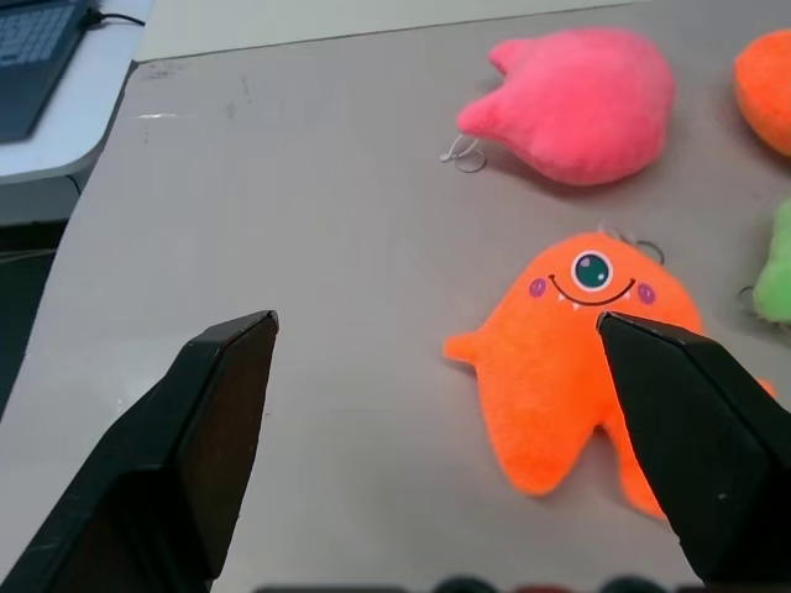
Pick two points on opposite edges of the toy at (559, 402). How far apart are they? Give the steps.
True size ≈ 10.9 cm
Edge pixels: (541, 495), (594, 232)
Apparent size = √((594 − 541)² + (495 − 232)²) = 268 px
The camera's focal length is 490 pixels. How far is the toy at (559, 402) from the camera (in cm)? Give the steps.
Distance = focal length × true size / apparent size = 490 × 10.9 / 268 = 19.9 cm
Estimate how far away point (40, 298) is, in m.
0.292
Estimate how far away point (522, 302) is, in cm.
19.9
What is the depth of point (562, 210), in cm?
26.2
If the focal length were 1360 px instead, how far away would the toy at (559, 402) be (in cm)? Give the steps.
Distance = focal length × true size / apparent size = 1360 × 10.9 / 268 = 55.3 cm
